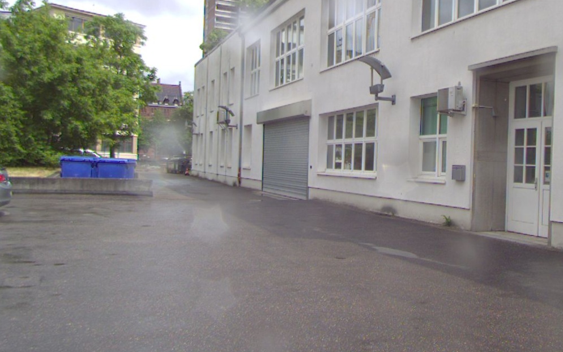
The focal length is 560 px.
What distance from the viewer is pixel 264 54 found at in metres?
27.3

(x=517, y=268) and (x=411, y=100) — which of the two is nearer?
(x=517, y=268)

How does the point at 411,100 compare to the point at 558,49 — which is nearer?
the point at 558,49

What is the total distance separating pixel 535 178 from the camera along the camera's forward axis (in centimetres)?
1119

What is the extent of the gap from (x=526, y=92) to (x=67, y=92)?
21.1 metres

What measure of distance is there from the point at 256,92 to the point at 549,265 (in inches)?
869

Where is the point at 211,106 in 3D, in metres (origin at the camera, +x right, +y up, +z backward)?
(-4.76, 4.60, -39.12)

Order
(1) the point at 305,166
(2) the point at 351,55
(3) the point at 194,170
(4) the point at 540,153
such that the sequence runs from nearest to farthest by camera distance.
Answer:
1. (4) the point at 540,153
2. (2) the point at 351,55
3. (1) the point at 305,166
4. (3) the point at 194,170

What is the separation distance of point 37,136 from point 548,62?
915 inches

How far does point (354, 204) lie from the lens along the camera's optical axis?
17432 millimetres

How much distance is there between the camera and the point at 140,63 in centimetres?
5747

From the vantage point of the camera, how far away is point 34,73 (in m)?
25.5

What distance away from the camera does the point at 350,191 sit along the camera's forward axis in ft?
58.7

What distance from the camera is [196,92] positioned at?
45685mm

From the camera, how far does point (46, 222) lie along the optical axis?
11931mm

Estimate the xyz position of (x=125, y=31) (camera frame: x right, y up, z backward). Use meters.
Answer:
(-15.19, 13.67, -56.04)

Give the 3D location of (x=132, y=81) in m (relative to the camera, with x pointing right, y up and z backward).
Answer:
(-14.73, 9.12, -56.94)

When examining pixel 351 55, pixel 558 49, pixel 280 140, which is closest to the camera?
pixel 558 49

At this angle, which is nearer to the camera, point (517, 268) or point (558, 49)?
point (558, 49)

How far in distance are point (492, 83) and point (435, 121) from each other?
2.05 meters

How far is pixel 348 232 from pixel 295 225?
151cm

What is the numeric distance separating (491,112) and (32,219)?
10163 mm

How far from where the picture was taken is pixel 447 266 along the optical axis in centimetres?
1280
